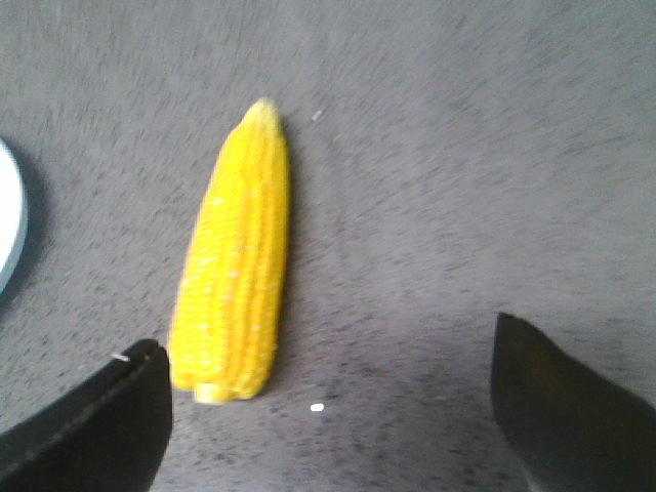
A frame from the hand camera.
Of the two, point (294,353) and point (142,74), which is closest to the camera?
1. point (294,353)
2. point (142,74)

1

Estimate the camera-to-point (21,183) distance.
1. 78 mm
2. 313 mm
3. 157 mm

2

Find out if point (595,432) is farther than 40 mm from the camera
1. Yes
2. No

1

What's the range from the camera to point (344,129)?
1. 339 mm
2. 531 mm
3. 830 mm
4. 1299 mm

1

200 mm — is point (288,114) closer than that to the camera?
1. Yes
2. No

2

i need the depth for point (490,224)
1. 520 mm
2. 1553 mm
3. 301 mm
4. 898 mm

3

